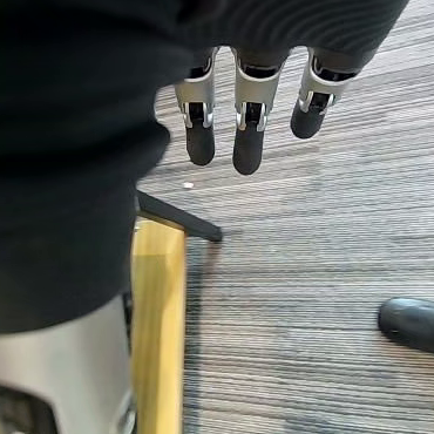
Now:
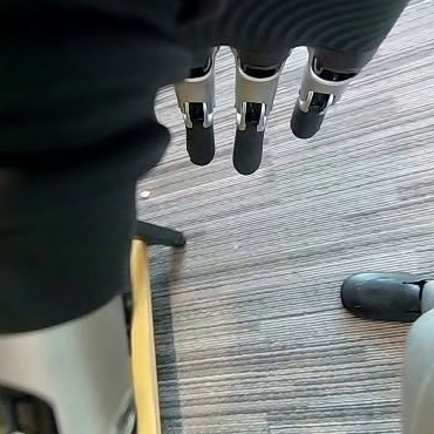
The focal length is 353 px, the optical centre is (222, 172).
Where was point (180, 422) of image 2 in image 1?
[197, 413]
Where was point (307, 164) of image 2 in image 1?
[357, 178]
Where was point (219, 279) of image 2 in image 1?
[252, 280]
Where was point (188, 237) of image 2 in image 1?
[225, 234]
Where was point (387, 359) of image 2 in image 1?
[419, 389]
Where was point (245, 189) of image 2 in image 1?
[289, 194]
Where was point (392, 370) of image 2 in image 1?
[423, 401]
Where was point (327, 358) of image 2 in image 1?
[355, 377]
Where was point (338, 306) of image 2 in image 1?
[373, 327]
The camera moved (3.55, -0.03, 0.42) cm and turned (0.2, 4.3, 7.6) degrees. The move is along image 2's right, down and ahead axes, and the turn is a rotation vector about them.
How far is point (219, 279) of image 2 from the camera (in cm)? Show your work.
Match in image 1: (252, 280)
Lens distortion: small
Without the rotation = (252, 280) rotated by (-0.2, -4.3, -7.6) degrees = (240, 278)
Parallax in x = 240 - 219 = 21 px
Pixels from centre = 240 - 222 = 18 px
Depth = (focal length * move right - pixels from centre * move ahead) / parallax = (353 * 3.55 - 18 * 0.42) / 21 = (1253.15 - 7.56) / 21 = 1245.59 / 21 = 59.3 cm
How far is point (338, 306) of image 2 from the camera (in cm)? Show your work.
Match in image 1: (373, 327)
Lens distortion: small
Without the rotation = (373, 327) rotated by (-0.2, -4.3, -7.6) degrees = (361, 305)
Parallax in x = 361 - 338 = 23 px
Pixels from centre = 361 - 222 = 139 px
Depth = (focal length * move right - pixels from centre * move ahead) / parallax = (353 * 3.55 - 139 * 0.42) / 23 = (1253.15 - 58.38) / 23 = 1194.77 / 23 = 51.9 cm
